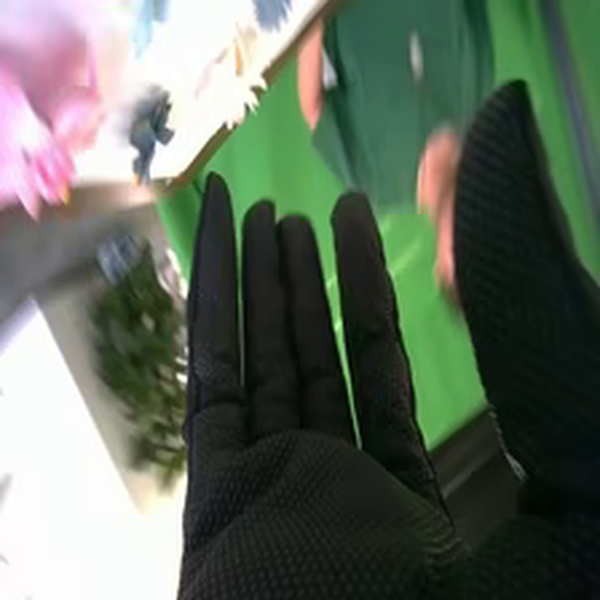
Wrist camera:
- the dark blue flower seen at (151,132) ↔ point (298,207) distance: 112.0 cm
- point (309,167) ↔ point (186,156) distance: 100.9 cm
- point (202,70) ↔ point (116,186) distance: 10.2 cm
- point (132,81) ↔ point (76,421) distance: 274.0 cm
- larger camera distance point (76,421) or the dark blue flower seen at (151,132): Point (76,421)
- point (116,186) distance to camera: 27.4 cm
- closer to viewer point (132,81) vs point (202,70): Point (132,81)
